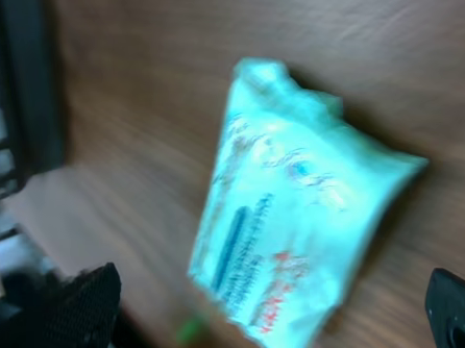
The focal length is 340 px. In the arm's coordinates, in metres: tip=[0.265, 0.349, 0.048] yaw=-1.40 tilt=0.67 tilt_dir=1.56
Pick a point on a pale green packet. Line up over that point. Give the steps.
Pale green packet: pixel (310, 180)
Going straight down, the gripper lands at: (334, 232)
Error right in the picture: about -0.010 m
Error up in the picture: about 0.018 m
Picture right, in the arm's axes = (cos(yaw), sin(yaw)) = (cos(-1.40), sin(-1.40)) = (0.170, -0.985)
Picture up, in the arm's axes = (-sin(yaw), cos(yaw)) = (0.985, 0.170)
Move = error right * picture right + error up * picture up = -0.010 * (0.170, -0.985) + 0.018 * (0.985, 0.170) = (0.016, 0.013) m
Goal = tip + move = (0.265, 0.349) + (0.016, 0.013) = (0.281, 0.362) m
Distance to move = sqrt(0.016^2 + 0.013^2) = 0.021 m
Lined up before the move (within 0.02 m)? 0.021 >= 0.02, so no
